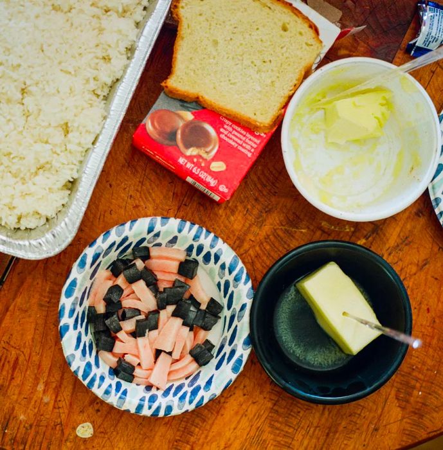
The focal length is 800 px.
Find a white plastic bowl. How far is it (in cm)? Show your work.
Pixel: (406, 133)
Opposite edges: (366, 220), (373, 58)
Size in pixels = sqrt((373 - 366)^2 + (220 - 58)^2) = 162 px
Actual size: about 14.3 cm
Distance from the camera = focal length * actual size / size in pixels = 800 * 14.3 / 162 = 70.6 cm
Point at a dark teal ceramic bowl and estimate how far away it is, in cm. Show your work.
Pixel: (354, 366)
Opposite edges: (313, 402), (352, 243)
Size in pixels = sqrt((352 - 313)^2 + (402 - 243)^2) = 164 px
Actual size: about 14.0 cm
Distance from the camera = focal length * actual size / size in pixels = 800 * 14.0 / 164 = 68.3 cm
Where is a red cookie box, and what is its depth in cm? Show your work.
Pixel: (199, 145)
Opposite edges: (143, 122), (249, 167)
Size in pixels = sqrt((249 - 143)^2 + (167 - 122)^2) = 115 px
Actual size: about 10.0 cm
Distance from the camera = focal length * actual size / size in pixels = 800 * 10.0 / 115 = 69.6 cm
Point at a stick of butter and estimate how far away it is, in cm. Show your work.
Pixel: (334, 305)
Opposite edges: (315, 271), (364, 346)
Size in pixels = sqrt((364 - 315)^2 + (346 - 271)^2) = 90 px
Actual size: about 7.6 cm
Distance from the camera = focal length * actual size / size in pixels = 800 * 7.6 / 90 = 67.6 cm
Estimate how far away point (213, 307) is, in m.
0.70
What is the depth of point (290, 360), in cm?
69.8
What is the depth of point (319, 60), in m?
0.72
